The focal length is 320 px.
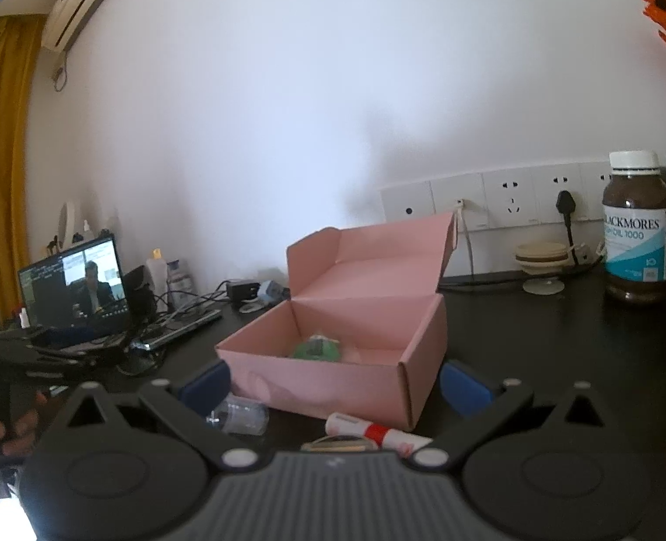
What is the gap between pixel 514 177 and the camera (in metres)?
0.42

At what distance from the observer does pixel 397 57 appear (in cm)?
45.2

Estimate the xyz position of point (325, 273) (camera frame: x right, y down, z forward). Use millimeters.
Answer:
(-10, 3, 421)

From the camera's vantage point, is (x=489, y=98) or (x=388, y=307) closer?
(x=388, y=307)

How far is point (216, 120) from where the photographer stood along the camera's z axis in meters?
0.65

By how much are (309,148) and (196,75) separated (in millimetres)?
393

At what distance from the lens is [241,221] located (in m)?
0.69

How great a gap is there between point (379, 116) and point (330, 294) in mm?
333

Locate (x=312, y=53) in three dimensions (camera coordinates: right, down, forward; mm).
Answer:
(-39, -411, 513)

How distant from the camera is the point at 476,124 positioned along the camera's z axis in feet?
1.42

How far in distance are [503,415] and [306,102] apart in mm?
603

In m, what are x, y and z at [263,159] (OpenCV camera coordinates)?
(-0.141, -0.227, 0.623)

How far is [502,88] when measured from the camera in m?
0.40

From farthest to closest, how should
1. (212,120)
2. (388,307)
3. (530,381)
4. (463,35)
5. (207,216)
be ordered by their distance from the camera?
(207,216), (212,120), (463,35), (388,307), (530,381)

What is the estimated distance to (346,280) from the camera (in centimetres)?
37.0

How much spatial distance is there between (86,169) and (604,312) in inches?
61.58

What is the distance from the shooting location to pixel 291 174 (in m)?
0.60

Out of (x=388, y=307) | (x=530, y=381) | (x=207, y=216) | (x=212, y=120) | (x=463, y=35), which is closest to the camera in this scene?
(x=530, y=381)

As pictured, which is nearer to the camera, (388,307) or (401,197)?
(388,307)

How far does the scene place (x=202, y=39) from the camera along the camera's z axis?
603 millimetres

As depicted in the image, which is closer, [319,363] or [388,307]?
[319,363]

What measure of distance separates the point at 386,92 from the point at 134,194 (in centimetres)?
80.4

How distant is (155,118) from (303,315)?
2.535 ft
